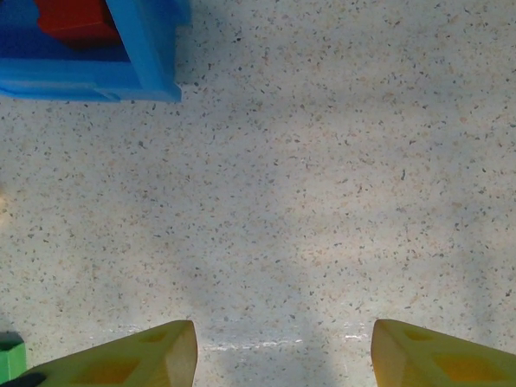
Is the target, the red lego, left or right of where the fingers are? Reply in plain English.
With the gripper as reference, the red lego sits to the left.

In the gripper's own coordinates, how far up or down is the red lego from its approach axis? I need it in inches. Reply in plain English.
Relative to where the jaws point in the wrist view, the red lego is 3.3in up.

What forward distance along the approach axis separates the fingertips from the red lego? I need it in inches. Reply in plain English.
Along where the gripper points, the separation between its tips and the red lego is 6.6in.

